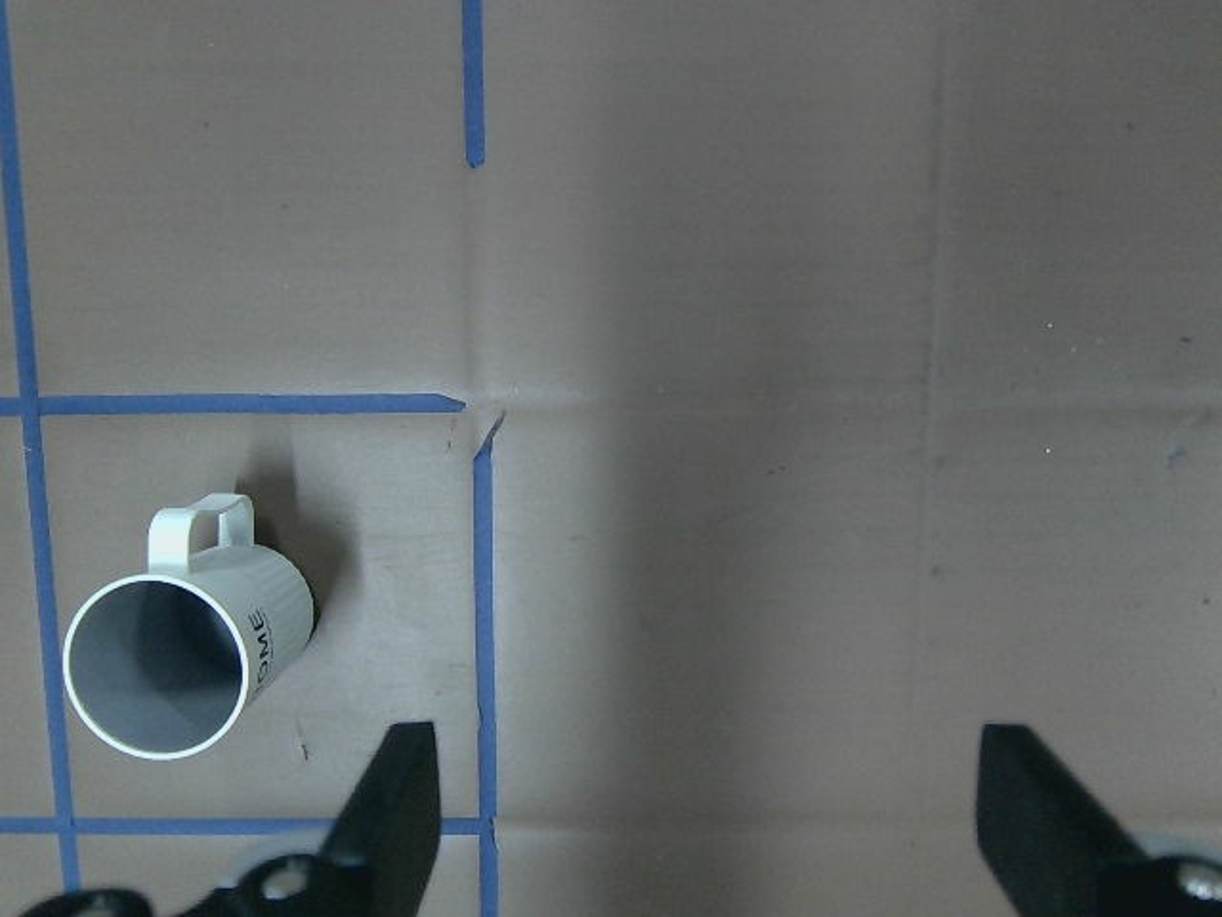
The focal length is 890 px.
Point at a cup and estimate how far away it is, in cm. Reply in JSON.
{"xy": [176, 644], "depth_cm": 47.0}
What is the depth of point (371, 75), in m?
0.445
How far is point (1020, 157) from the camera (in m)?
0.454
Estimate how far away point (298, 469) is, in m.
0.474
